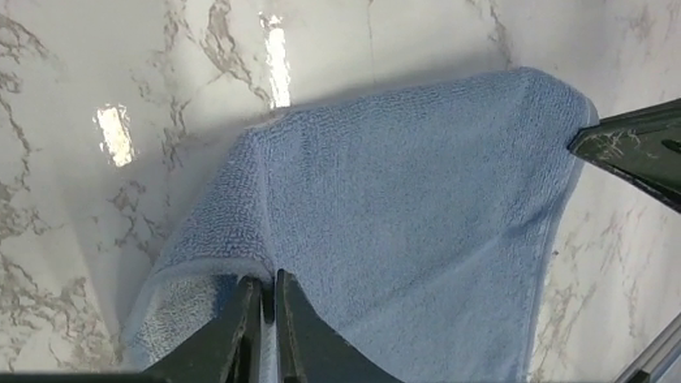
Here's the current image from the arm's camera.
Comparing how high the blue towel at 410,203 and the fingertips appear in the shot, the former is higher.
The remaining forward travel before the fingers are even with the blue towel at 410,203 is 8 centimeters.
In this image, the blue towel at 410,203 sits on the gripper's right.
